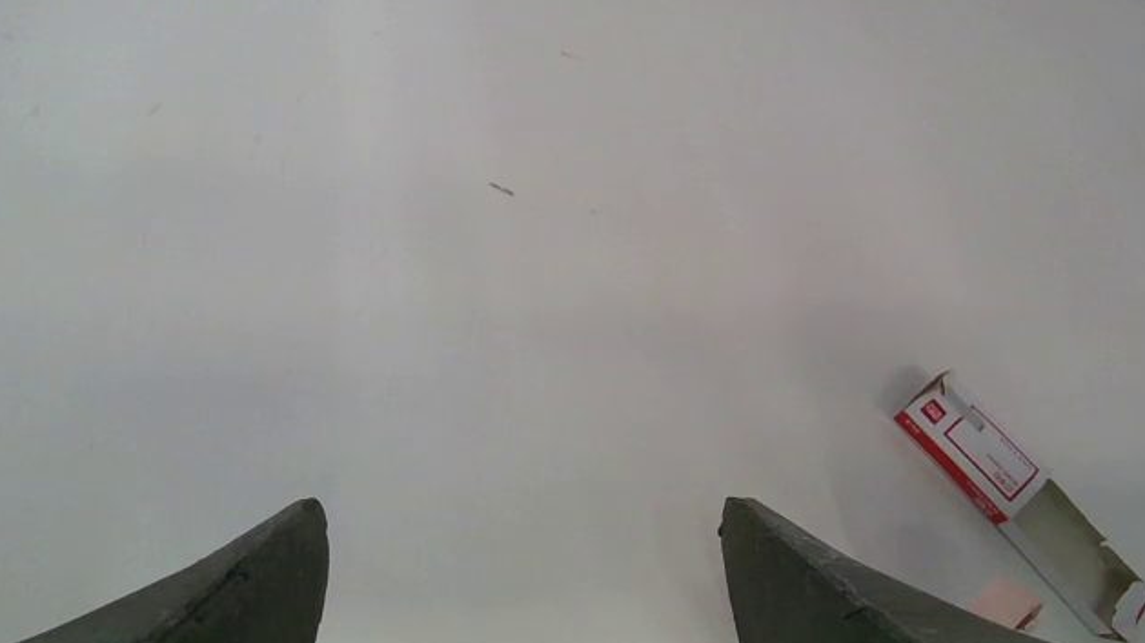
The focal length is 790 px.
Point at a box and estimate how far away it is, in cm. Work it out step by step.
Pixel: (1009, 485)
Edges: (921, 390), (1137, 625)
Size in the image = √((1137 − 921)² + (625 − 390)²) = 319 px
True size ≈ 14.0 cm
Distance from the camera = focal length × true size / size in the image = 790 × 14.0 / 319 = 34.7 cm
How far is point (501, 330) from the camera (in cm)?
34.4
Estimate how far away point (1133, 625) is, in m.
0.349
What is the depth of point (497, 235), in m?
0.366
